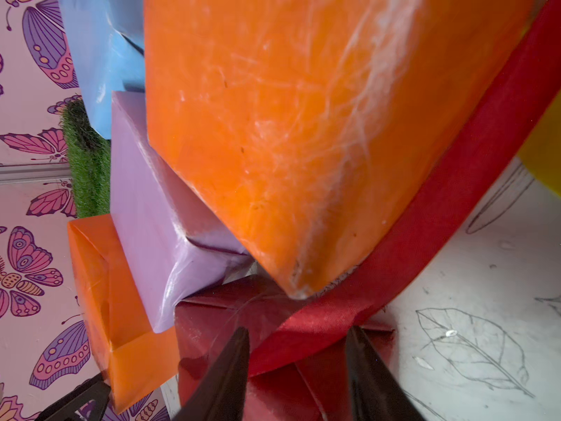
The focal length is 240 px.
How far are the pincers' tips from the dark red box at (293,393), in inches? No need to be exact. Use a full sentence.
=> The Euclidean distance from the gripper fingertips to the dark red box at (293,393) is 1 in.
